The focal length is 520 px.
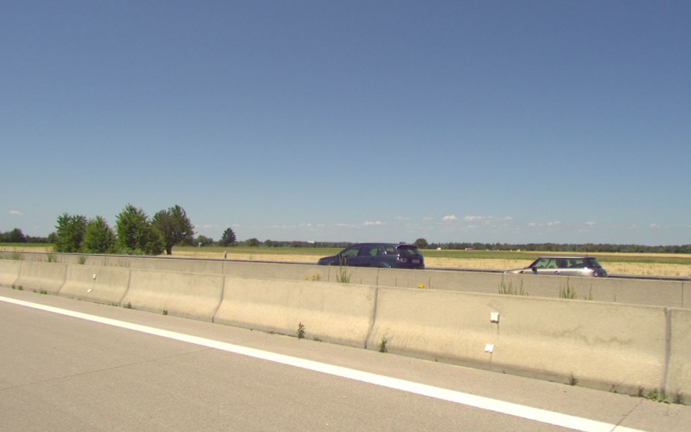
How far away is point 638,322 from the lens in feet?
16.6

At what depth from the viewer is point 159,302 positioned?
1066 centimetres

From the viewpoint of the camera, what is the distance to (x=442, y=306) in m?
6.44

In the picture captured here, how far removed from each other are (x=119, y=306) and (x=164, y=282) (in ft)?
5.11

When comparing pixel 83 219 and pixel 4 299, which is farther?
pixel 83 219

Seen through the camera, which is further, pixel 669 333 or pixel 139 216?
pixel 139 216

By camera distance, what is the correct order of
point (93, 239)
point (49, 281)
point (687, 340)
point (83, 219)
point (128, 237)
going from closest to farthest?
point (687, 340) < point (49, 281) < point (128, 237) < point (93, 239) < point (83, 219)

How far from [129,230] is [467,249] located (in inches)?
2005

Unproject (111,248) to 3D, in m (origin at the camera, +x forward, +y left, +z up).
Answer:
(59.30, 26.59, -3.55)

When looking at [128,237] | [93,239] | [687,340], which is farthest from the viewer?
[93,239]

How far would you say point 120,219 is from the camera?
58797mm

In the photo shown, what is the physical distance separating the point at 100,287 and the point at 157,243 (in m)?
50.0

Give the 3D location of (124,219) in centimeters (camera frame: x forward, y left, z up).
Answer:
(5909, 2501, -46)

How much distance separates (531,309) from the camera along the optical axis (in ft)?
18.8

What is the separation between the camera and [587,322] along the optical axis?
17.6ft

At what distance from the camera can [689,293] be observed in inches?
264

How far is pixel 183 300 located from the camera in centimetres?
1015

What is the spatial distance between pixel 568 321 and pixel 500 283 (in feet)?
9.58

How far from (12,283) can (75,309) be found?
6436mm

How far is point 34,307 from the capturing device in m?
11.7

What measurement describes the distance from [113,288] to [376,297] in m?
7.64

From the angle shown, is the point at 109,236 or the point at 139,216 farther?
the point at 109,236

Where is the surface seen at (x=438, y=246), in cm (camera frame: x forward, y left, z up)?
(1738, -312, -98)
